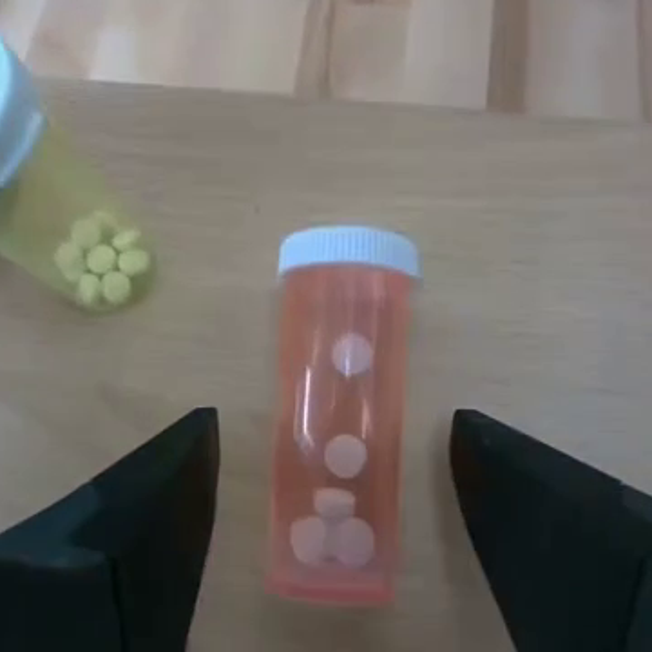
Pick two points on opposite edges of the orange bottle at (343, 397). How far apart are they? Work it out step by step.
Physical size ≈ 6.6 cm
Edge pixels: (335, 601), (350, 226)
Apparent size = √((350 - 335)² + (601 - 226)²) = 375 px
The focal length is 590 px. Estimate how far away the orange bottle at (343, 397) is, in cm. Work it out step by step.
Depth = focal length · physical size / apparent size = 590 · 6.6 / 375 = 10.4 cm
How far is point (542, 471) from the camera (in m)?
0.078
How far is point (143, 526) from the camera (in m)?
0.067
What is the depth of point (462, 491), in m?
0.100
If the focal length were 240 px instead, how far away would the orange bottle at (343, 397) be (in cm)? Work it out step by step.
Depth = focal length · physical size / apparent size = 240 · 6.6 / 375 = 4.2 cm
